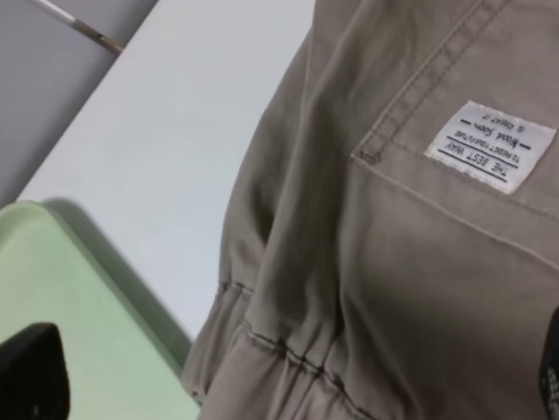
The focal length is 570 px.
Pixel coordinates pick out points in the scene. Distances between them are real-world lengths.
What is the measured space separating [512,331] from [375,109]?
0.09 m

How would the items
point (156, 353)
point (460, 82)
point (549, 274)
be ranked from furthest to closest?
1. point (156, 353)
2. point (460, 82)
3. point (549, 274)

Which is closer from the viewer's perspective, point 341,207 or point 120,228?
point 341,207

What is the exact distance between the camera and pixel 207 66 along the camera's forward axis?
27.9 cm

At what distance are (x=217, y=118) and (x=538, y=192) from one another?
14.6 centimetres

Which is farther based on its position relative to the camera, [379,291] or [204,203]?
[204,203]

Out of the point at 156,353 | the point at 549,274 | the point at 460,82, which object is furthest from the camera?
the point at 156,353

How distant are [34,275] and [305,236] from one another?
172 millimetres

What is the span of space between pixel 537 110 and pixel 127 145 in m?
0.19

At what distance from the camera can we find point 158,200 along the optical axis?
276 millimetres

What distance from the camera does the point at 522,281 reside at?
0.17 meters

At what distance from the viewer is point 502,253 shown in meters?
0.18

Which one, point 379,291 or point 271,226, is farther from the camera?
point 271,226

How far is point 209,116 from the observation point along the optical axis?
272 millimetres

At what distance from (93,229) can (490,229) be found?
0.19 meters

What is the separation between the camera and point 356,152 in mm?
214

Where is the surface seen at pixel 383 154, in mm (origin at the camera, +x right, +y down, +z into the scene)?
(38, -20, 209)

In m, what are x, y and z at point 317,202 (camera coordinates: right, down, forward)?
(0.014, -0.003, 0.208)

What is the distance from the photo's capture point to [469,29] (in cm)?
21.4

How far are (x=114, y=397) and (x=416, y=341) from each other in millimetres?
148

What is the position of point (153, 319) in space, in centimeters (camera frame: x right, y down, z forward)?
(-5.8, 5.0, 26.3)

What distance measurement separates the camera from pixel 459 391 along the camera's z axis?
173 mm

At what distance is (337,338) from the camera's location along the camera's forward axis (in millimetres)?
190
